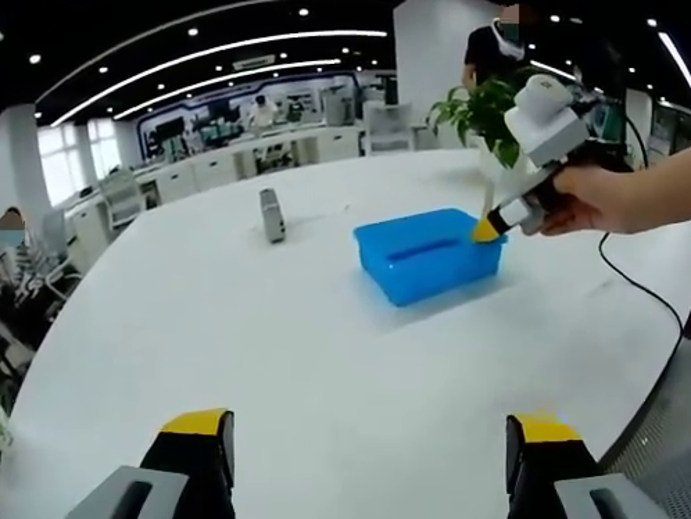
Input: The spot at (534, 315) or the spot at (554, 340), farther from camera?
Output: the spot at (534, 315)
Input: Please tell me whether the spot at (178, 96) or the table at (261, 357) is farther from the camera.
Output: the spot at (178, 96)
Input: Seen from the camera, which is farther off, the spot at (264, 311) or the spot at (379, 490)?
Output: the spot at (264, 311)
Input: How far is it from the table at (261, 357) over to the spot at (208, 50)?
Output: approximately 196.6 inches
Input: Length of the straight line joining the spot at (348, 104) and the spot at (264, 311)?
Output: approximately 132.5 inches
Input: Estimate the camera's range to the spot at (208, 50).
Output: approximately 131.1 inches
